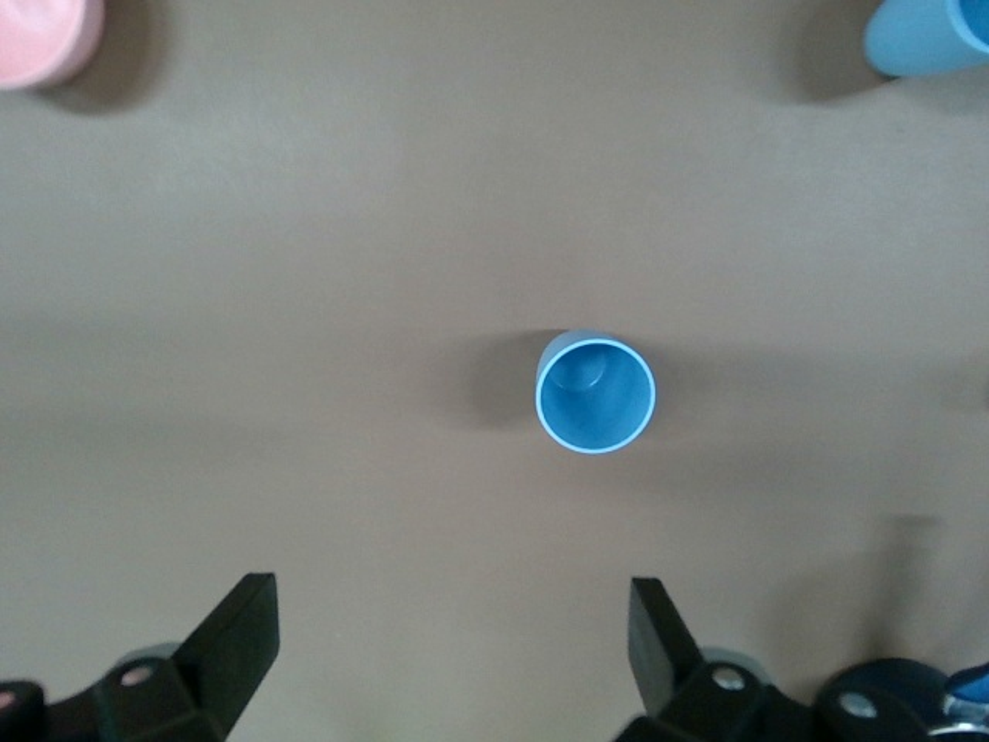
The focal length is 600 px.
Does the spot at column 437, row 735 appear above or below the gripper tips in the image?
below
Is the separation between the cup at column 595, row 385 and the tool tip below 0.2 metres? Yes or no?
no
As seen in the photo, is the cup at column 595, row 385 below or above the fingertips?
above
